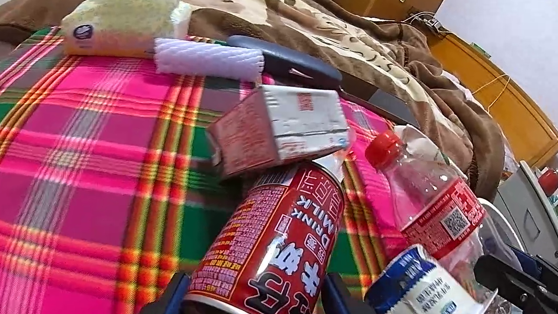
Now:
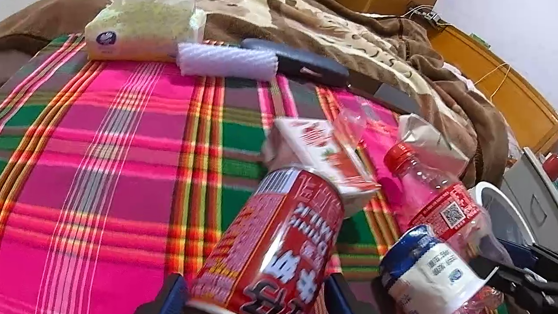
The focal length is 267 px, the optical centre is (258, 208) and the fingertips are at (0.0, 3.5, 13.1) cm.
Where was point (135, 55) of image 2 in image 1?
[113, 50]
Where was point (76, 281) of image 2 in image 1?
[25, 304]
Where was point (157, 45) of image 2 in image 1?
[136, 40]
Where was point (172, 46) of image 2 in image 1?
[150, 41]
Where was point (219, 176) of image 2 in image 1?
[182, 190]
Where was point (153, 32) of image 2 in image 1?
[132, 26]
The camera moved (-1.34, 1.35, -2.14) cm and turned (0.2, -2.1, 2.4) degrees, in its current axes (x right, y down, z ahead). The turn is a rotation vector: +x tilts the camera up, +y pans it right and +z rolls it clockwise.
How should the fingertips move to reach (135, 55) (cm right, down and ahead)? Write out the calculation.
Same point in image 1: (113, 50)
Lens distortion: too large to triangulate
Depth by eye ≈ 23.6 cm
Right of the camera ≈ -13.5 cm
Down from the camera ≈ -16.9 cm
Offset = (right, down, depth) − fingertips = (-13.5, -16.9, 23.6) − (0.0, 3.5, 13.1) = (-13.5, -20.4, 10.5) cm
Would the fingertips close on that exact spot? no
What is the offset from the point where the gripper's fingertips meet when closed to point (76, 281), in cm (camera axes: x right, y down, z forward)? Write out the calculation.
Same point in image 1: (25, 304)
Lens distortion: too large to triangulate
Depth by eye ≈ 11.1 cm
Right of the camera ≈ -9.4 cm
Down from the camera ≈ 3.8 cm
Offset = (right, down, depth) − fingertips = (-9.4, 3.8, 11.1) − (0.0, 3.5, 13.1) = (-9.4, 0.3, -2.0) cm
Would the fingertips close on that exact spot? no
